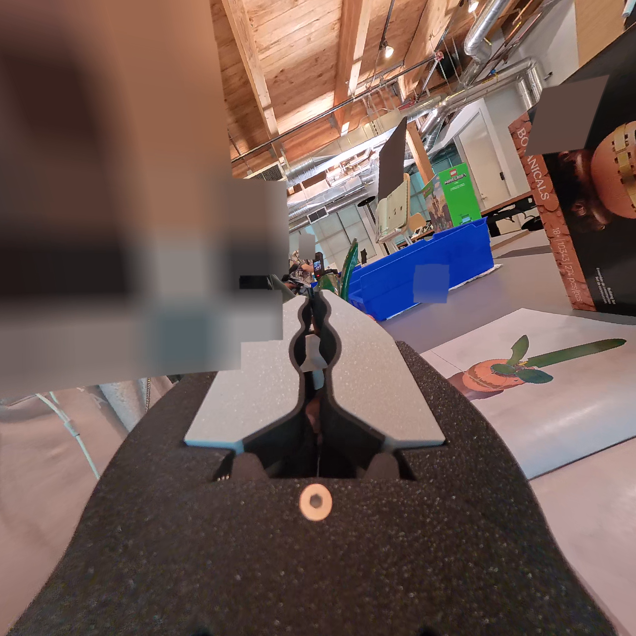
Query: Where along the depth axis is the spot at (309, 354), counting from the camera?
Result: Around 0.161 m.
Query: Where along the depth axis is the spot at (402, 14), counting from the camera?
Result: Around 3.436 m.
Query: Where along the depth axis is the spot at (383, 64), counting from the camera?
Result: Around 4.083 m.
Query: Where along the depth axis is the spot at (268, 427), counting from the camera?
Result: Around 0.066 m.
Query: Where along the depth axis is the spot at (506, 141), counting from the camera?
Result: Around 4.882 m.
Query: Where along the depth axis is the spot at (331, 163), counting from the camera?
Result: Around 4.719 m.
